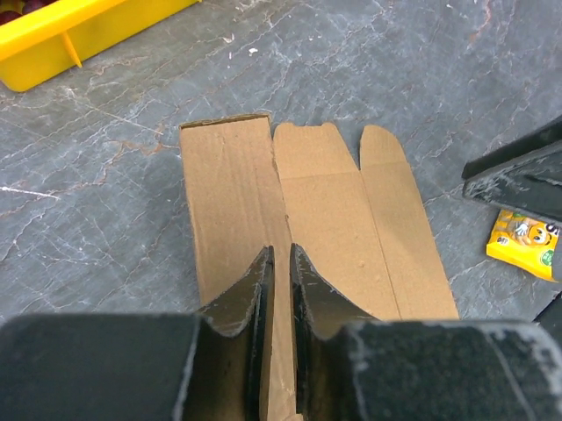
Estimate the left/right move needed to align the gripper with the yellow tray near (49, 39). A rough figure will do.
160mm left

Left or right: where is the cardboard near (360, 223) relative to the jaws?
Right

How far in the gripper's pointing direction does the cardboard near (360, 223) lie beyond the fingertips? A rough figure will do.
102mm

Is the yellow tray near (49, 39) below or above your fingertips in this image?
Above

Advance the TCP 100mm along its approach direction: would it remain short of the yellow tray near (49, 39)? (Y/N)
Y

